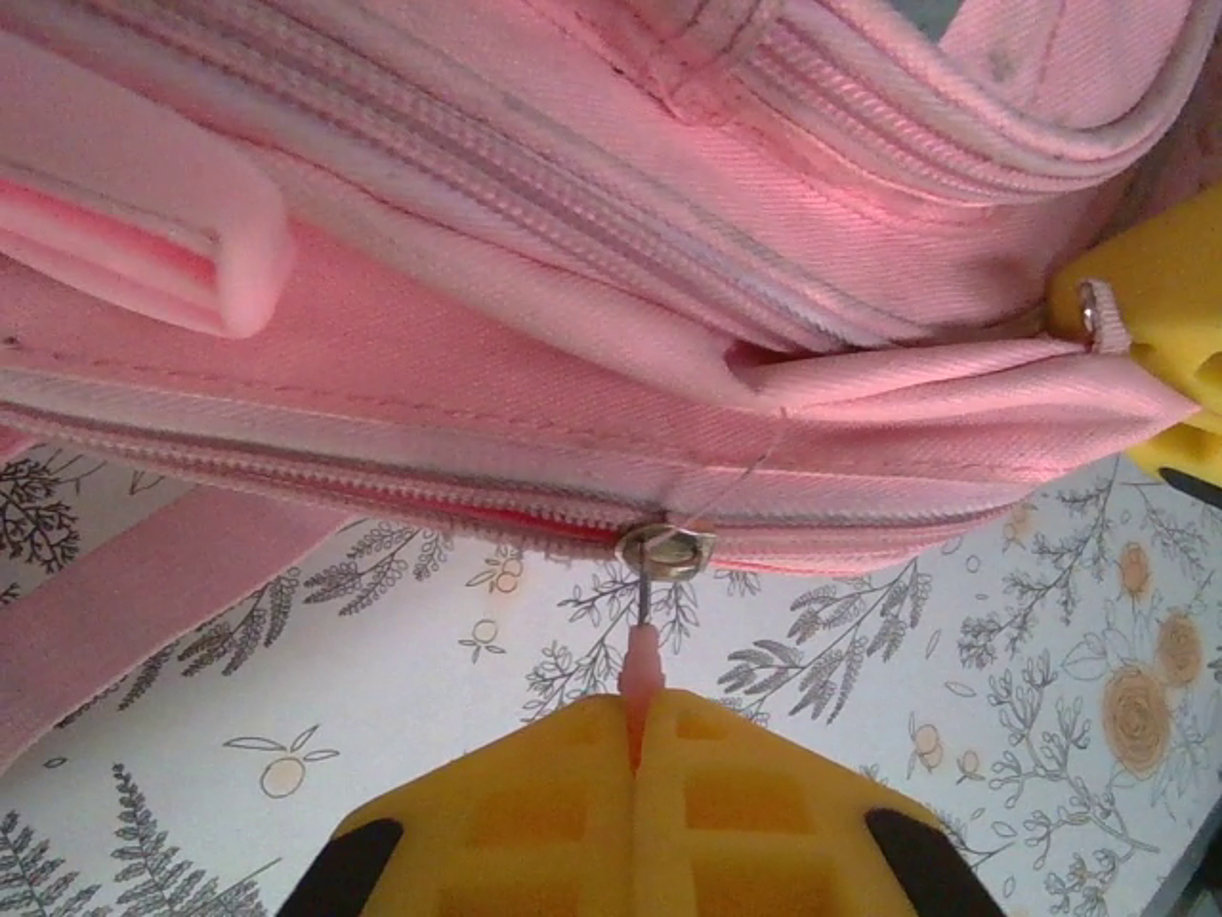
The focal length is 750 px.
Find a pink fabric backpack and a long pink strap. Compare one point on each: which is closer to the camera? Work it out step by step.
Pink fabric backpack: pixel (554, 276), depth ≈ 8.4 cm
Long pink strap: pixel (214, 545), depth ≈ 15.6 cm
Depths: 8.4 < 15.6
Answer: pink fabric backpack
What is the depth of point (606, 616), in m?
0.194
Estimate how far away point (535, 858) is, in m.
0.058
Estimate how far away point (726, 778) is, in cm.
7.1
